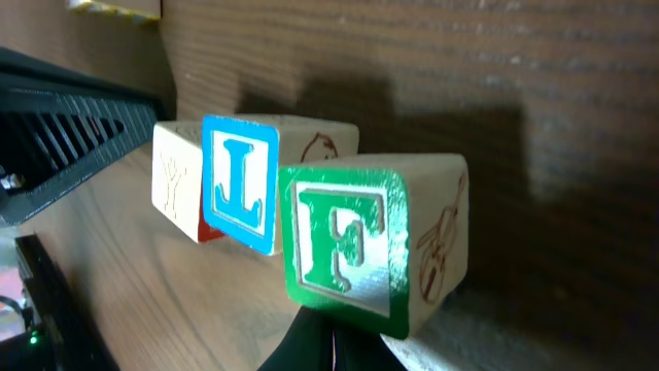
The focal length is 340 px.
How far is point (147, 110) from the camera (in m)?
0.147
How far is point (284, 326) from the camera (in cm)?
12.5
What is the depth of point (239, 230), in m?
0.082
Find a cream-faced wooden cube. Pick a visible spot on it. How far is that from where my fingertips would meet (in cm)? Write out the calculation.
Where the fingertips would meet: pixel (325, 306), depth ≈ 9.5 cm
Cream-faced wooden cube: pixel (376, 206), depth ≈ 5.6 cm
Ahead = object depth − fingertip depth = 5.6 − 9.5 = -3.9 cm
Right of the fingertips ≈ 0.9 cm
Down from the fingertips ≈ -3.1 cm
Straight-line distance = √(ahead² + right² + down²) = √((-3.9)² + 0.9² + (-3.1)²) = 5.1 cm
